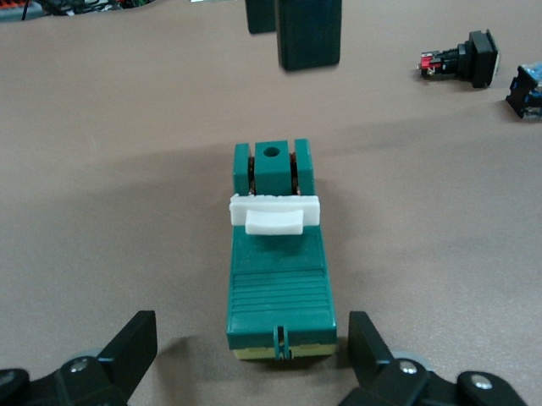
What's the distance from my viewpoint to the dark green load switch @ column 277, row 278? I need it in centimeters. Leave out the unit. 14.0
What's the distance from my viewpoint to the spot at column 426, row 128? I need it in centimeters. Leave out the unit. 26.1
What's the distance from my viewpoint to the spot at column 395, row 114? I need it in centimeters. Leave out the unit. 28.0
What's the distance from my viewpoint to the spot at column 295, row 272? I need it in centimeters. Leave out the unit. 14.1
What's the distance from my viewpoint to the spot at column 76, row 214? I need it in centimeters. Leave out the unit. 22.4
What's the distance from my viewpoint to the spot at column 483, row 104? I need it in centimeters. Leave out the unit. 27.9
